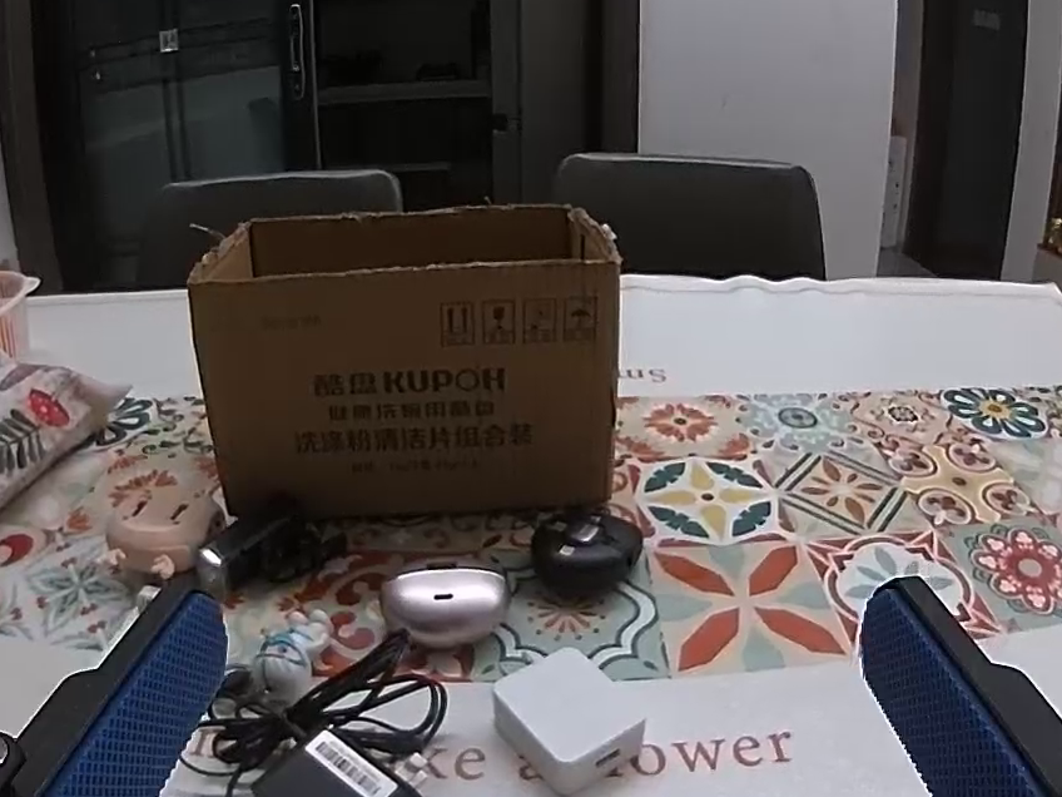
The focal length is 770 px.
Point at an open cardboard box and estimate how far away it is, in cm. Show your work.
Position in the image: (401, 364)
Opposite edges: (198, 368), (617, 357)
Size in the image = sqrt((617 - 198)**2 + (368 - 357)**2) = 419 px
Actual size ~ 22.6 cm
Distance from the camera = focal length * actual size / size in the image = 770 * 22.6 / 419 = 41.5 cm
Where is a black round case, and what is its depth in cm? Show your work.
Position in the image: (591, 554)
Opposite edges: (531, 562), (643, 549)
Size in the image = sqrt((643 - 531)**2 + (562 - 549)**2) = 113 px
Actual size ~ 5.8 cm
Distance from the camera = focal length * actual size / size in the image = 770 * 5.8 / 113 = 39.5 cm
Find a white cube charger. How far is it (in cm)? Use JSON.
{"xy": [569, 716], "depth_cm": 28.4}
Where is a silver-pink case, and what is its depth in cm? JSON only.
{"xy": [441, 595], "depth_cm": 34.4}
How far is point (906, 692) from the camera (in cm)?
9.2
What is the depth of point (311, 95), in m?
1.65
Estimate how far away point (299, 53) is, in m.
1.61
